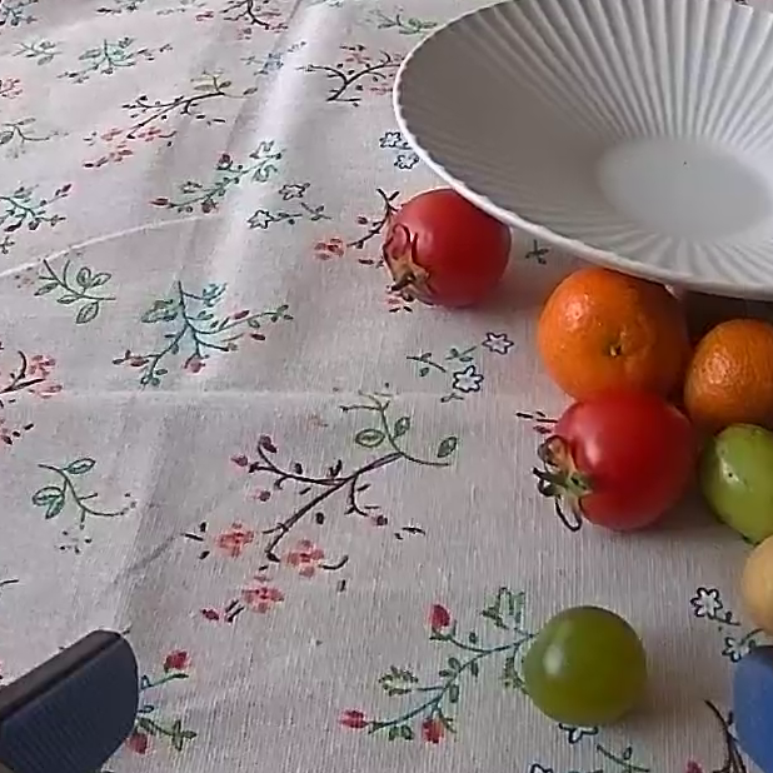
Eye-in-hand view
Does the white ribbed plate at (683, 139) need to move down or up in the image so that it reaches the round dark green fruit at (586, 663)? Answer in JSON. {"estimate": "down"}
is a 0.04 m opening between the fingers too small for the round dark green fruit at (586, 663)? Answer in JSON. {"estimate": false}
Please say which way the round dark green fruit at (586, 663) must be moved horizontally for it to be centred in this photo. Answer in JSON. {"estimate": "left"}
